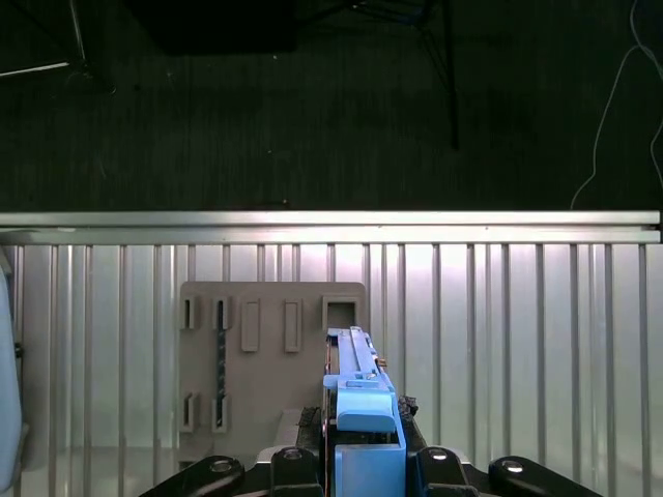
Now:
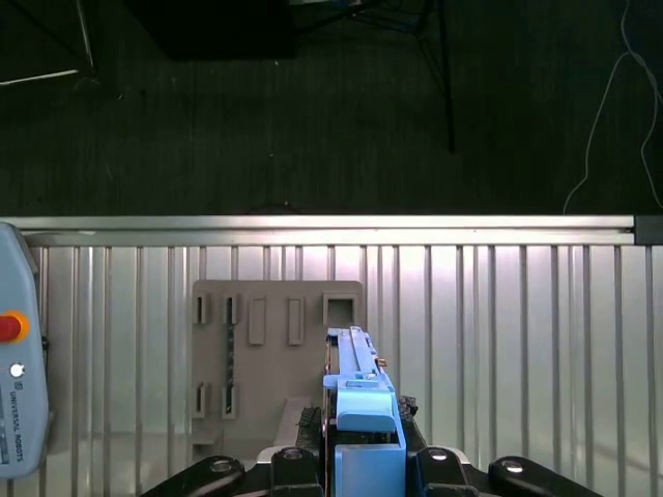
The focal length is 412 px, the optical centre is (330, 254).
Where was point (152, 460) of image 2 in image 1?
[137, 477]
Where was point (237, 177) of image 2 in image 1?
[234, 174]
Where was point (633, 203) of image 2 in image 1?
[642, 201]
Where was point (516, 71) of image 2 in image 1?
[522, 66]
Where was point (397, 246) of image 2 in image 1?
[402, 245]
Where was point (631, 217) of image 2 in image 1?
[657, 213]
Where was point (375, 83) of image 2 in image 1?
[376, 77]
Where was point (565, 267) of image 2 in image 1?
[585, 267]
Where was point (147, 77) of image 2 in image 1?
[141, 71]
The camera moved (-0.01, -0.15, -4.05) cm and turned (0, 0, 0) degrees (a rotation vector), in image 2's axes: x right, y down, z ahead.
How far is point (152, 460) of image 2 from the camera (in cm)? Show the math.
In image 1: (137, 477)
Lens distortion: small
Without the rotation = (137, 477) rotated by (0, 0, 0) degrees = (137, 477)
Disparity in y = 477 - 460 = 17 px
Pixels from centre = 477 - 254 = 223 px
Depth = (focal length · move down - pixels from centre · move ahead) / disparity = (412 · (-0.15) - 223 · (-4.05)) / 17 = (-61.8 - (-903.15)) / 17 = 841.35 / 17 = 49.5 cm
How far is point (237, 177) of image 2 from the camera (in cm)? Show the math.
In image 1: (234, 174)
Lens distortion: small
Without the rotation = (234, 174) rotated by (0, 0, 0) degrees = (234, 174)
Disparity in x = 234 - 237 = -3 px, too small to triangulate
Depth ≈ 130.1 cm
